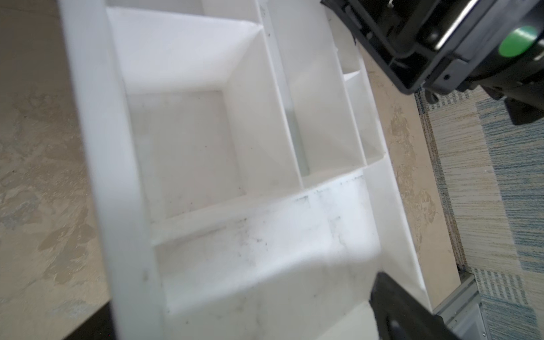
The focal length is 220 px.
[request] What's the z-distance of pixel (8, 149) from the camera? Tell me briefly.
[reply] 0.227m.
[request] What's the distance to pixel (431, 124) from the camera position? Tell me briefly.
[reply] Pixel (431, 124) sits about 0.681m away.
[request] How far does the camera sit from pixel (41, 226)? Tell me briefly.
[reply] Somewhere near 0.234m.
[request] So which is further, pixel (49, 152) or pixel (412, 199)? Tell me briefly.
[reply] Pixel (412, 199) is deeper.
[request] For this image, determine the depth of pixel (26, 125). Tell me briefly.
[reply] The camera is 0.236m from pixel (26, 125).
